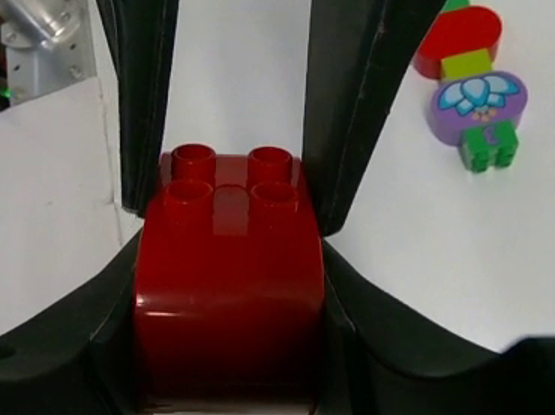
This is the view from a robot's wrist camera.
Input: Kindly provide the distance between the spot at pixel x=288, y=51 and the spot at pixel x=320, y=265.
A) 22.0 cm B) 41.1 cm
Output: B)
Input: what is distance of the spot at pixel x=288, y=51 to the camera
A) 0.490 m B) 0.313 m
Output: A)
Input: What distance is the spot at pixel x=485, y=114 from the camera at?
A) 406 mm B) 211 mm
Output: A)
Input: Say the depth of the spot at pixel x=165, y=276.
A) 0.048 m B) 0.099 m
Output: B)
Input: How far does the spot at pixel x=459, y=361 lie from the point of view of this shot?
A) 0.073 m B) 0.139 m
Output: A)
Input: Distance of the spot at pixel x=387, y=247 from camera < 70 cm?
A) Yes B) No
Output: A)
